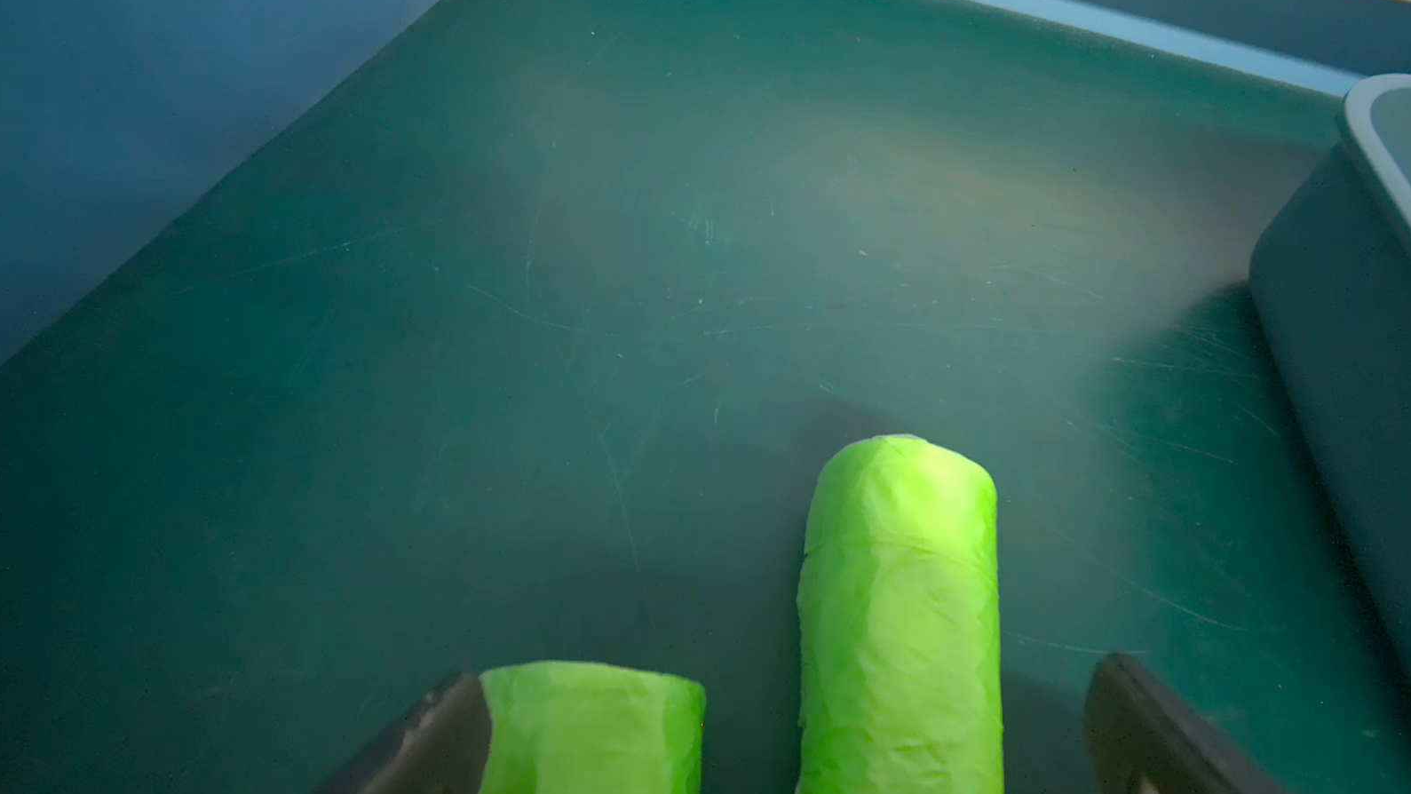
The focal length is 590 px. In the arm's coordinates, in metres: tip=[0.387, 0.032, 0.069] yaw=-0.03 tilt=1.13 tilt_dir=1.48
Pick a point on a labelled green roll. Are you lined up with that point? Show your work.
Labelled green roll: pixel (899, 551)
Going straight down, the gripper lands at: (747, 720)
Gap right in the picture ≈ 0.028 m
Gap up in the picture ≈ 0.026 m
Picture right, in the arm's axes = (cos(yaw), sin(yaw)) = (cos(-0.03), sin(-0.03)) = (1.000, -0.030)
Picture up, in the arm's axes = (-sin(yaw), cos(yaw)) = (0.030, 1.000)
Move = gap right × picture right + gap up × picture up = 0.028 × (1.000, -0.030) + 0.026 × (0.030, 1.000) = (0.029, 0.025) m
Goal = tip + move = (0.387, 0.032) + (0.029, 0.025) = (0.416, 0.057) m
Distance to move = √(0.029² + 0.025²) = 0.038 m
Lined up (within 0.02 m)? 0.038 ≥ 0.02, so no
